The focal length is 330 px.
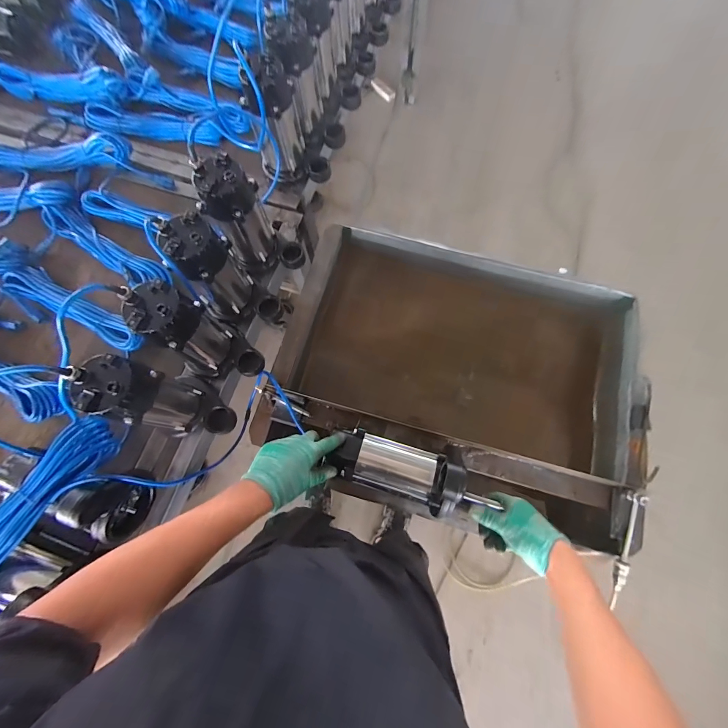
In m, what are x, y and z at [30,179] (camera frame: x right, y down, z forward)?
(-0.771, -0.425, 0.766)

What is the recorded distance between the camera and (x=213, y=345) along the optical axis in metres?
0.648

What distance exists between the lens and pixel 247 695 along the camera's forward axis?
19.8 cm

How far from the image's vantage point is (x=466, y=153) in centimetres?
179.8

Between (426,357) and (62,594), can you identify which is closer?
(62,594)

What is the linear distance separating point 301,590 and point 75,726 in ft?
0.580

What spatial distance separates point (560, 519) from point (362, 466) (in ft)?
1.723

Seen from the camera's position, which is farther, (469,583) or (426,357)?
(469,583)

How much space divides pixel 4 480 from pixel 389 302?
2.676 ft

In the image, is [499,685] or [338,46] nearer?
[338,46]

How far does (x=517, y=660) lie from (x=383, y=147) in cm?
219.5

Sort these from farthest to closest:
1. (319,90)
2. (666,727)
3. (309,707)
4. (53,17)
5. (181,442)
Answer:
(53,17) → (319,90) → (181,442) → (666,727) → (309,707)

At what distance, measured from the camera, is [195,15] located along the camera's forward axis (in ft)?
3.231

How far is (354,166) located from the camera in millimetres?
1683

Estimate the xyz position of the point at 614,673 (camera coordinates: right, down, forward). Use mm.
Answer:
(258, 318, 341)

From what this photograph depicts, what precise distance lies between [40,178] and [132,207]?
0.201 metres

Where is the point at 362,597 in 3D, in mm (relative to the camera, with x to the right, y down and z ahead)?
(-2, 234, 333)

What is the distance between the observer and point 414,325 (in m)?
0.861

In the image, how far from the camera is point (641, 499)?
0.580 meters

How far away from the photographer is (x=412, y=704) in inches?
8.43

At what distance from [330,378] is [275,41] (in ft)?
2.270

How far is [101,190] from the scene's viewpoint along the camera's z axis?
772 millimetres

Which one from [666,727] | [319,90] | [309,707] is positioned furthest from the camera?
[319,90]
